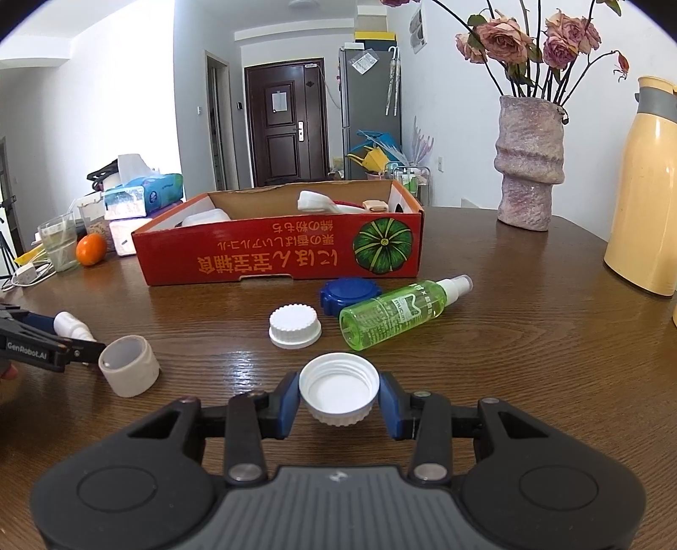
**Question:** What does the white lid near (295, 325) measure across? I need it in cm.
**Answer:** The white lid near (295, 325) is approximately 3.8 cm in width.

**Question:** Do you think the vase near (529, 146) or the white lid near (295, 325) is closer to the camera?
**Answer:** Between the vase near (529, 146) and the white lid near (295, 325), the one closer to the camera is the white lid.

